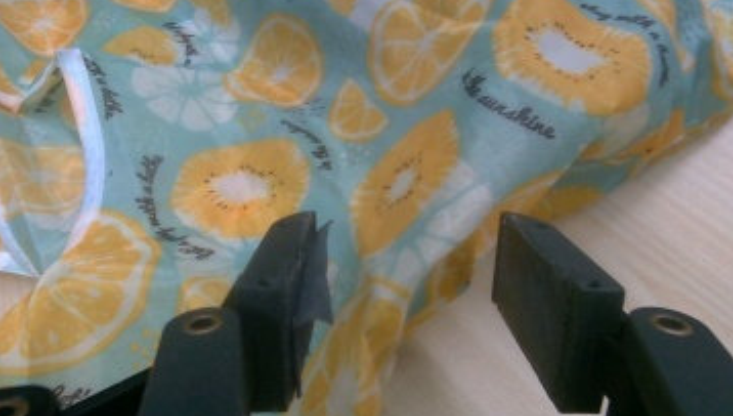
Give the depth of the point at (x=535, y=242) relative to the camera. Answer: Approximately 8.2 centimetres.
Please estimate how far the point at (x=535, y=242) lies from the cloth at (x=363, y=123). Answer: Roughly 10.1 centimetres in a straight line.
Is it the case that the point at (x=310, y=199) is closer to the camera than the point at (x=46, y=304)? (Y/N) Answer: N
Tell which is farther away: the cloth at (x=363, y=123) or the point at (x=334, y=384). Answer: Looks like the cloth at (x=363, y=123).
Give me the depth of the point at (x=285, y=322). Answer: Roughly 6.9 centimetres from the viewpoint.
